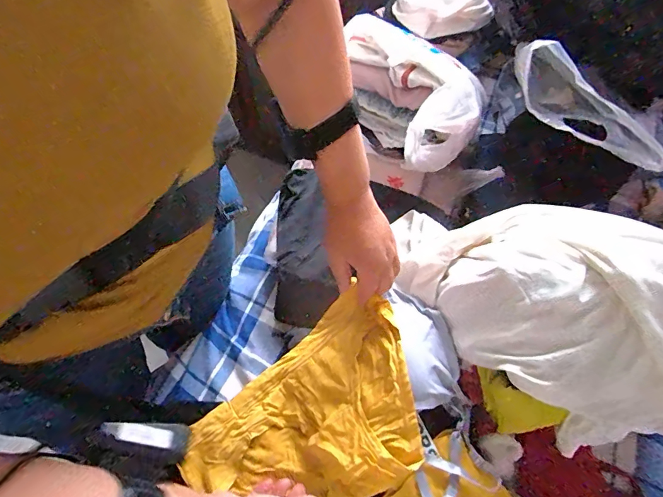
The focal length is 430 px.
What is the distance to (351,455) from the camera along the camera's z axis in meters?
0.458

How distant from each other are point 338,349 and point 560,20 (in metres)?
0.753

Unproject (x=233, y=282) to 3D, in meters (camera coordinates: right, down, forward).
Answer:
(-0.151, 0.052, 0.656)

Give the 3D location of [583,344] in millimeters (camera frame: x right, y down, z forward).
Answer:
(247, 94, 417)

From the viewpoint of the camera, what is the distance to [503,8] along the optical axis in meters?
0.798

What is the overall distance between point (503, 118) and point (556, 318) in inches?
21.06

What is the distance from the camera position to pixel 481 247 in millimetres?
509

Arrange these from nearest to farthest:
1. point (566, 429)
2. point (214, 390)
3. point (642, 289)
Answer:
point (642, 289) → point (566, 429) → point (214, 390)

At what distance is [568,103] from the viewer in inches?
26.63

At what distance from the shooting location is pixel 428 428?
0.485 metres

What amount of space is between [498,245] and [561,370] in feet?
0.491

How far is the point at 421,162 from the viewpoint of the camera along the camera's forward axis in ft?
2.093

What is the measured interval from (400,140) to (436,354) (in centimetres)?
36.3

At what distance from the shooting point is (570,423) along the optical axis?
46.7cm

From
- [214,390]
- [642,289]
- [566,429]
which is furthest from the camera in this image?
[214,390]

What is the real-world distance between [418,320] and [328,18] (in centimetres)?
34.7

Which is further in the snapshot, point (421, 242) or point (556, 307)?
point (421, 242)

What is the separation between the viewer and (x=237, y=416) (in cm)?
50.9

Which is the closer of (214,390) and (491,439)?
(491,439)

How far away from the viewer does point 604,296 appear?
409 mm

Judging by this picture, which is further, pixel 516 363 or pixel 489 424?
pixel 489 424

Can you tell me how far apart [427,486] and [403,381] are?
11.4cm

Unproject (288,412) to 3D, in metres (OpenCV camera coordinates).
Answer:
(-0.052, 0.197, 0.513)
